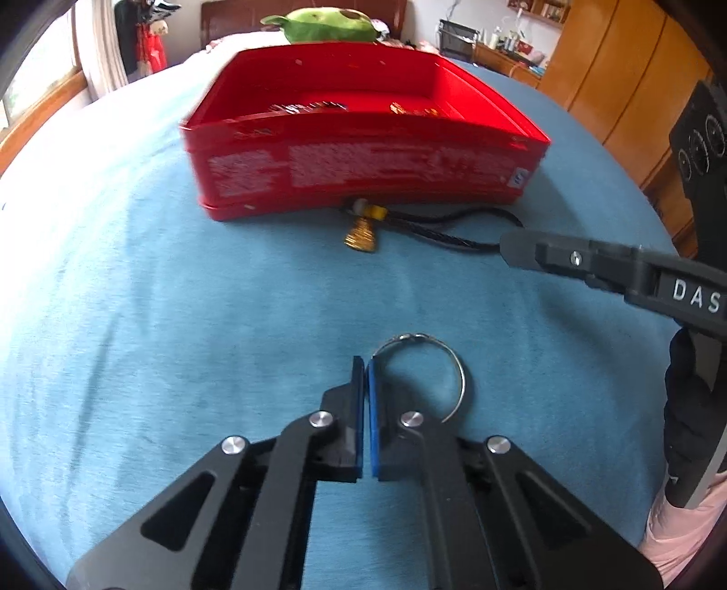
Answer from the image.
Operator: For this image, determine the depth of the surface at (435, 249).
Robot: Approximately 16.5 centimeters.
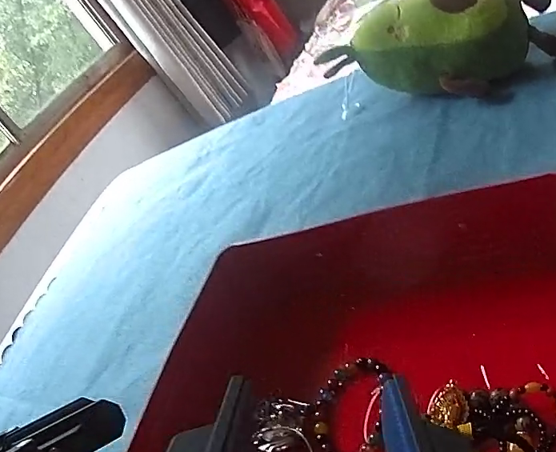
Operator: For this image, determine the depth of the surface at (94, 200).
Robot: Approximately 169.3 centimeters.
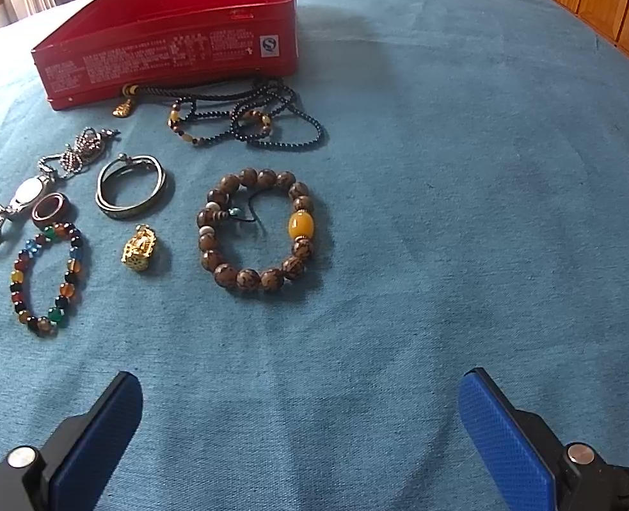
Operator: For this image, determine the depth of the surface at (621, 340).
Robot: Approximately 16.8 centimeters.
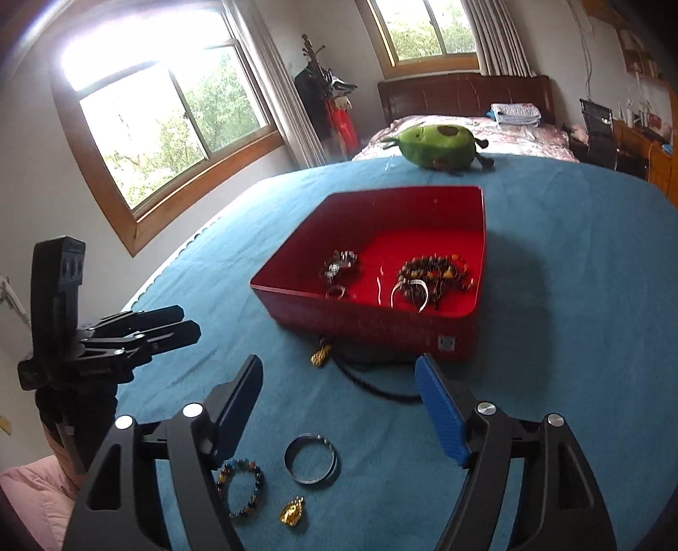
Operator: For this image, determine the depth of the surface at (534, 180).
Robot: Approximately 38.0 centimeters.
